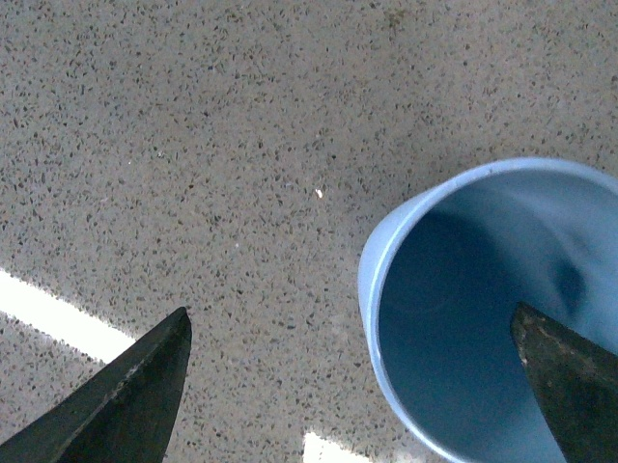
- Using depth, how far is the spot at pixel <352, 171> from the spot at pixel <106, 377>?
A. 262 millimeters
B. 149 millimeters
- B
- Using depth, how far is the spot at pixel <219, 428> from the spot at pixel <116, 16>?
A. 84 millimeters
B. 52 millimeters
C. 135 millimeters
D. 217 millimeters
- D
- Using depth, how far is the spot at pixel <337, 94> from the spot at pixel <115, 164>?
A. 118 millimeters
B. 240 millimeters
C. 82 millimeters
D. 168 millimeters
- A
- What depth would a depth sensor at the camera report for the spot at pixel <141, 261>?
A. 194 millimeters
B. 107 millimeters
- A
